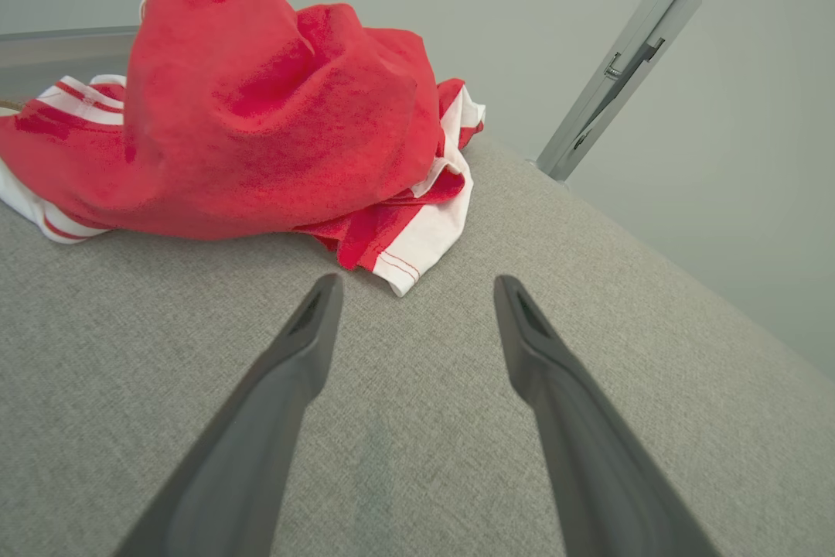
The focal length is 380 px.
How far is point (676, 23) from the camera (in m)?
0.470
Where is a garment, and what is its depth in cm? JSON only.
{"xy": [258, 124], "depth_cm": 13.7}
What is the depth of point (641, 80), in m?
0.521
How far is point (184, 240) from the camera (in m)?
0.180
